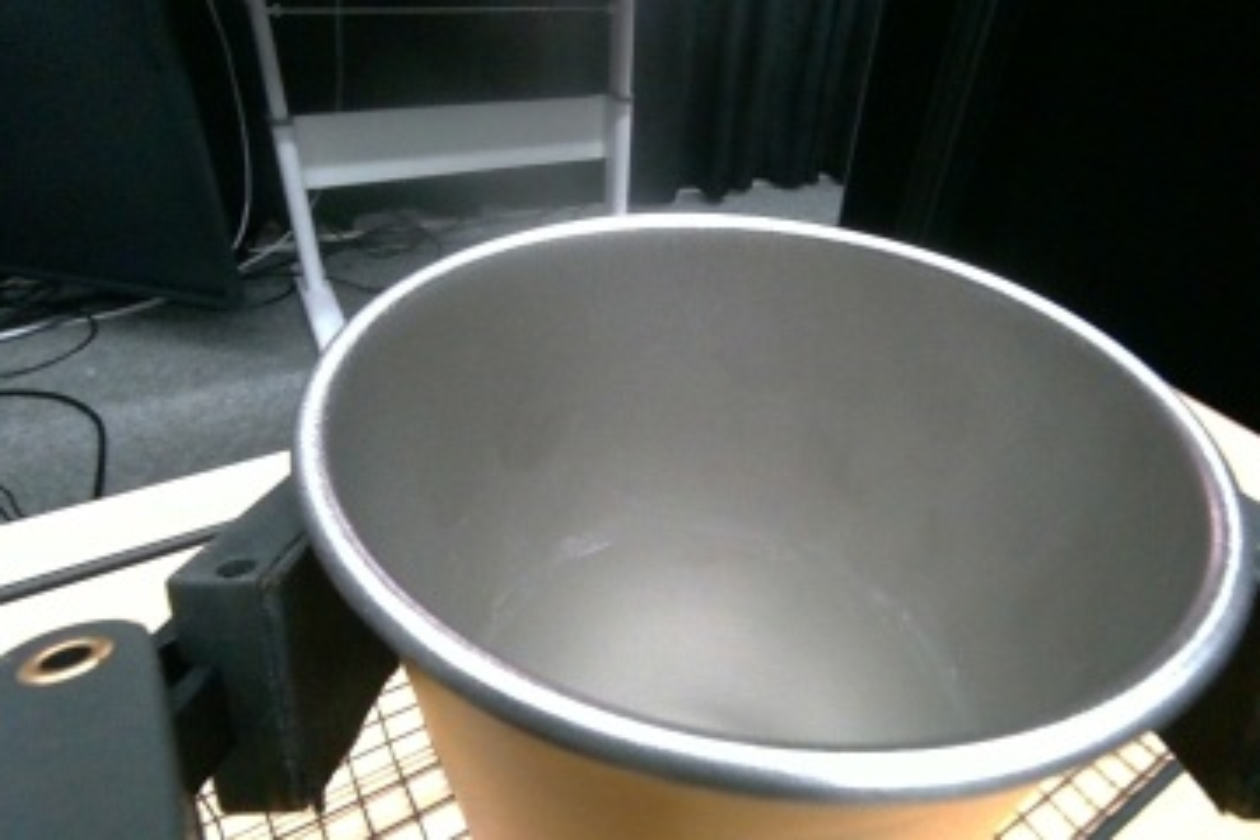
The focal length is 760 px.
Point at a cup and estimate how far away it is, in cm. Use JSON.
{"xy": [754, 579], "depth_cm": 13.8}
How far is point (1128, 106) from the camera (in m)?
1.109
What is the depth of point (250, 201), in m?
1.735
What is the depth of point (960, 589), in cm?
10.6
